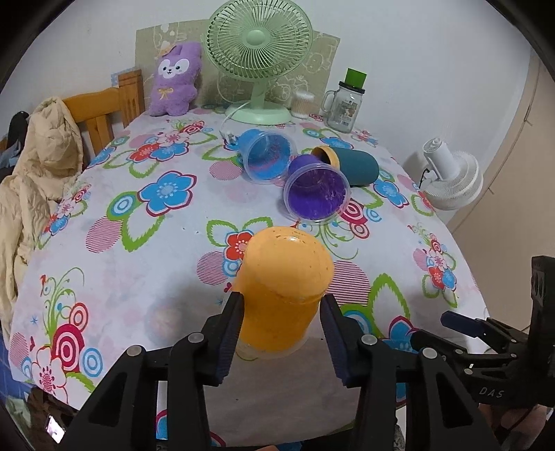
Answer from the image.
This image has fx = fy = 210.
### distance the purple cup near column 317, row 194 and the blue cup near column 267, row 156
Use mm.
112 mm

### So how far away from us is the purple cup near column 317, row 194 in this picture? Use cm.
28.8 cm

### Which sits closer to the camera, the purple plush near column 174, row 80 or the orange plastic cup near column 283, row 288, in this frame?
the orange plastic cup

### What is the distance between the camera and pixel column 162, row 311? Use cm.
16.4 cm

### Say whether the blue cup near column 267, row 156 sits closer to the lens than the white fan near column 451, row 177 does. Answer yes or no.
yes

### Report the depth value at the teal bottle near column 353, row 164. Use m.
0.297 m

